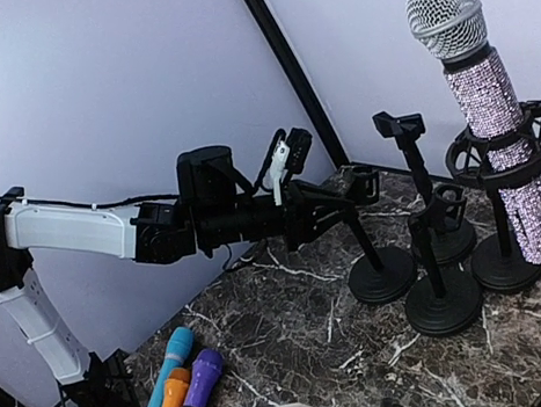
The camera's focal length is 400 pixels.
Give me the range from the camera to the spot at pixel 495,242.
Options: 246mm | 514mm | 356mm
Answer: 514mm
Tell me if the spot at pixel 425,60 is nearer to the camera than 300mm.
Options: Yes | No
Answer: No
Report the depth value at the spot at pixel 467,62.
Options: 215mm | 465mm
Answer: 215mm
Which has the lower depth value, the spot at pixel 97,77 or the spot at pixel 4,203?
Options: the spot at pixel 97,77 | the spot at pixel 4,203
Answer: the spot at pixel 4,203
Tell me the distance between the camera and the spot at pixel 207,278.
Options: 6349mm | 900mm | 1726mm | 3310mm
Answer: 900mm
